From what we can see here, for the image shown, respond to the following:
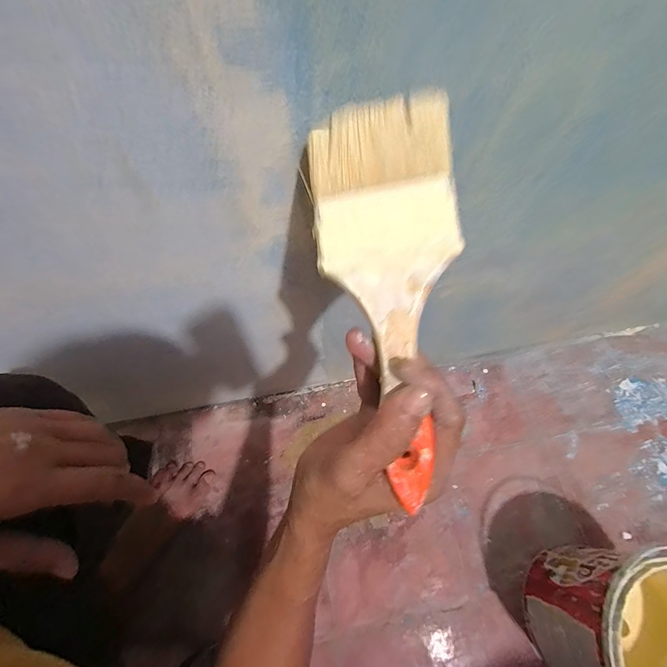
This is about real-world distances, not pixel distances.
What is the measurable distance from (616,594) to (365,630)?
31.8 cm

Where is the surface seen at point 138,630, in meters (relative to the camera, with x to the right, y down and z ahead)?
(-0.271, 0.412, 0.471)

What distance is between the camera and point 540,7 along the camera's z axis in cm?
16.9

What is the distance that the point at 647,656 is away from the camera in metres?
0.437

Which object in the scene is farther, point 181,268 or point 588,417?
point 588,417

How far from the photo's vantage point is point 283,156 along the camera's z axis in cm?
21.3

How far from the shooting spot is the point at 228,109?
18.3 centimetres

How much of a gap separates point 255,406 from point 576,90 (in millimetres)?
571

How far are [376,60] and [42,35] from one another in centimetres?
15.1

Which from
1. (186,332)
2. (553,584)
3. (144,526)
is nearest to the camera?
(186,332)

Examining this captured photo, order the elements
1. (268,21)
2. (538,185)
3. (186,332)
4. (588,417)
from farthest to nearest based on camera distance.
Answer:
(588,417)
(186,332)
(538,185)
(268,21)

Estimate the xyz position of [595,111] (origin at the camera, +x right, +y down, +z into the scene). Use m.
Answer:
(0.174, -0.148, 0.226)

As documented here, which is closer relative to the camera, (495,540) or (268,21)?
(268,21)

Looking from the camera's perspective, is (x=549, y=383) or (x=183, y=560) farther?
(x=549, y=383)

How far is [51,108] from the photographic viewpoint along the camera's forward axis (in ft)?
0.550

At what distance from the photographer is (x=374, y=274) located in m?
0.178

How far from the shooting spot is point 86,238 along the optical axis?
0.785 ft

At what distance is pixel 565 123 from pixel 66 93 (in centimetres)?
29.4

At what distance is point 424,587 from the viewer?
1.621 ft

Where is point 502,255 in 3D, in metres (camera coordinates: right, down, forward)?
(0.179, -0.082, 0.359)

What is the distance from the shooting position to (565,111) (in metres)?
0.223

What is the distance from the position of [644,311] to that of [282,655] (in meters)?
0.743

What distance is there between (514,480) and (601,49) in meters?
0.565
